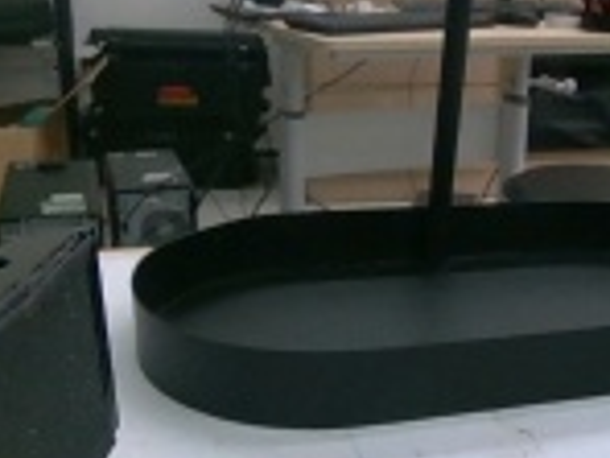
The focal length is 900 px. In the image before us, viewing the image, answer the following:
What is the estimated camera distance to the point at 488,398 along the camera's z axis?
1.075 ft

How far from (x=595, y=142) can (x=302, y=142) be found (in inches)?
56.54

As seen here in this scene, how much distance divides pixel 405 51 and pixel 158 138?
1.52 m

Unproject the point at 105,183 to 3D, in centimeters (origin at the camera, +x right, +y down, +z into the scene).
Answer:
(-39.9, -9.3, 190.6)

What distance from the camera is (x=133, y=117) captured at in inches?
115.33

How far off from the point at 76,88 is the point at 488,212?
2.48m

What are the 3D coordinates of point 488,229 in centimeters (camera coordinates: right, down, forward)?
(9.9, 0.0, 47.1)

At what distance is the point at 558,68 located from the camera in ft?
9.66

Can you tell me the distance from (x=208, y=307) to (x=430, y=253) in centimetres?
11.9

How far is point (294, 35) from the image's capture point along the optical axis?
1.64 m

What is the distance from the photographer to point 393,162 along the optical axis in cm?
217.6

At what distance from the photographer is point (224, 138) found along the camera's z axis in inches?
114.69

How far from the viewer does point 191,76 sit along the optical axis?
9.390ft

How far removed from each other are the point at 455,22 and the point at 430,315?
5.56 inches

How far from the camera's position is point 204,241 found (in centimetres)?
43.3

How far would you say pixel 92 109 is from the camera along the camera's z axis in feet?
9.64

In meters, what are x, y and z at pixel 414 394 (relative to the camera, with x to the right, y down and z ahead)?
(0.040, 0.059, 0.321)

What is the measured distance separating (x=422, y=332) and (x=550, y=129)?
2.76 meters
